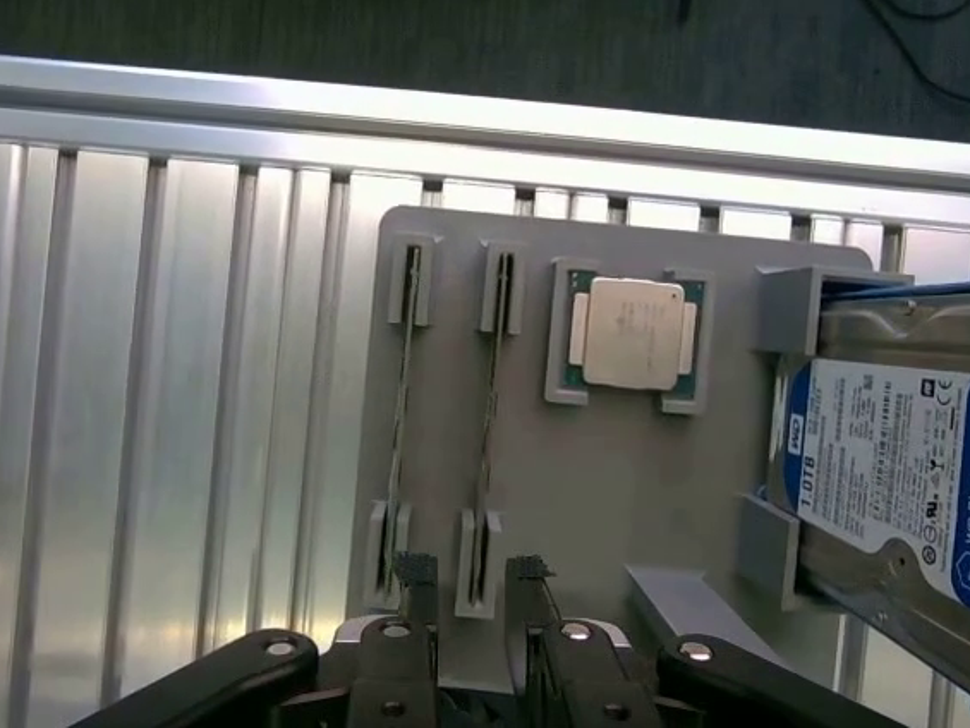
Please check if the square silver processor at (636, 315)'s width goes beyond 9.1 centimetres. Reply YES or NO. NO.
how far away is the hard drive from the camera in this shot ~20.8 centimetres.
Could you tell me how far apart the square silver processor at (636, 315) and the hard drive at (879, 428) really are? ~9.2 centimetres.
